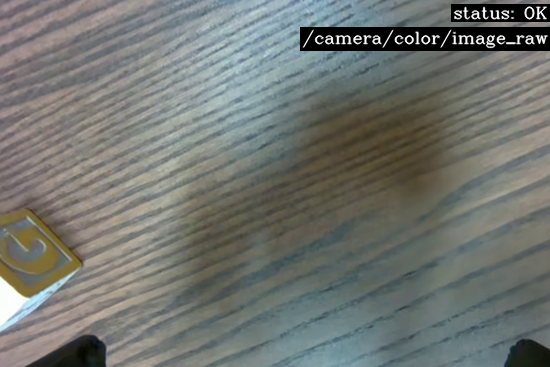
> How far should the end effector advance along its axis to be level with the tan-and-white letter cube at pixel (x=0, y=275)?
3.1 cm
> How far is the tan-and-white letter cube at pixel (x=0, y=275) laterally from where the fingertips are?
Left: 9.8 cm
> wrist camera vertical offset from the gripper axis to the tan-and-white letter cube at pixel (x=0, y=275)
Up: 0.3 cm
